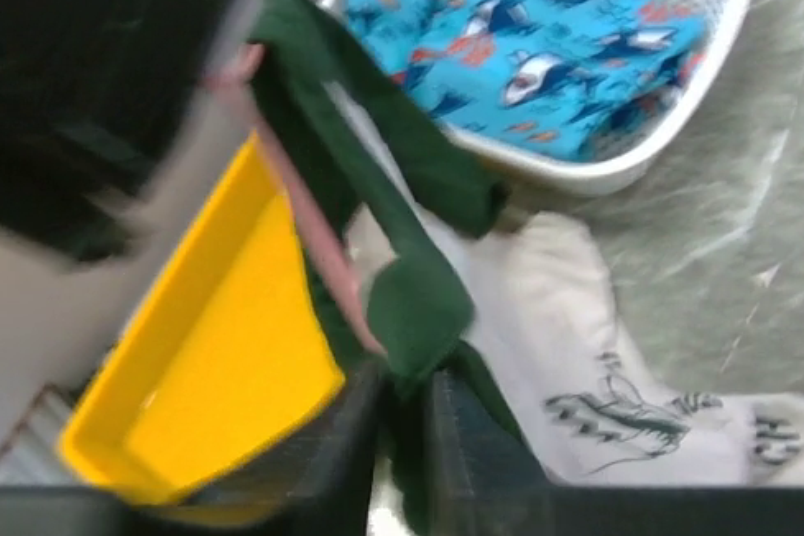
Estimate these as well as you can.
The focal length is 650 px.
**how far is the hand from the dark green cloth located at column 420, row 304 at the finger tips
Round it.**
0.02 m.

